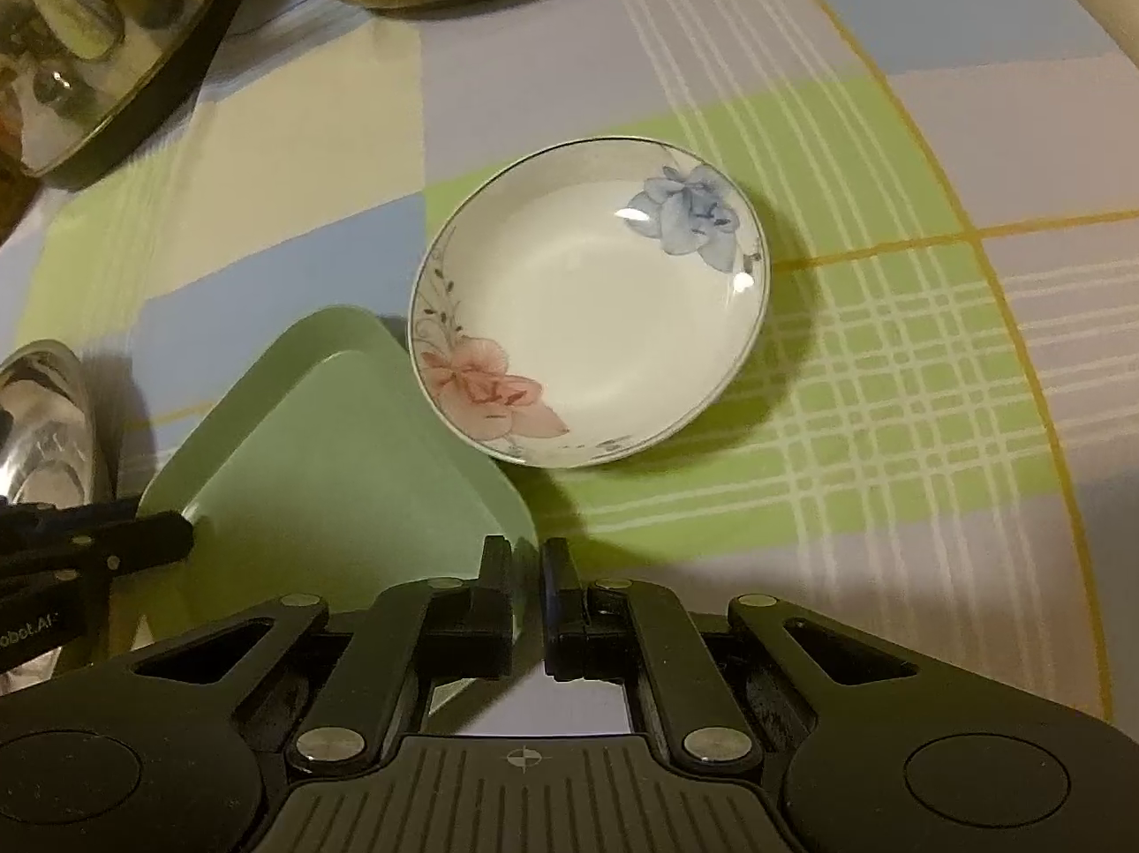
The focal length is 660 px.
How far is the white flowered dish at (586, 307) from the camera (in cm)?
18.2
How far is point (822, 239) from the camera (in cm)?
17.7
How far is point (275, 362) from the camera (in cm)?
20.4
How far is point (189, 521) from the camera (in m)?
0.208
